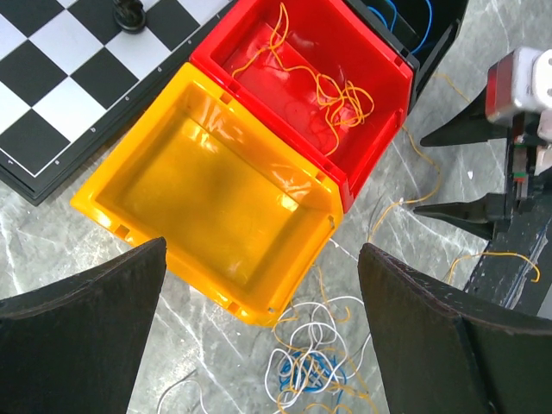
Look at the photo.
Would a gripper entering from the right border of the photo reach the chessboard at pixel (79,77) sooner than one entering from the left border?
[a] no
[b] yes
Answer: a
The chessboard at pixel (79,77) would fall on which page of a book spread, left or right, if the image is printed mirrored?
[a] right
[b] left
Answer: a
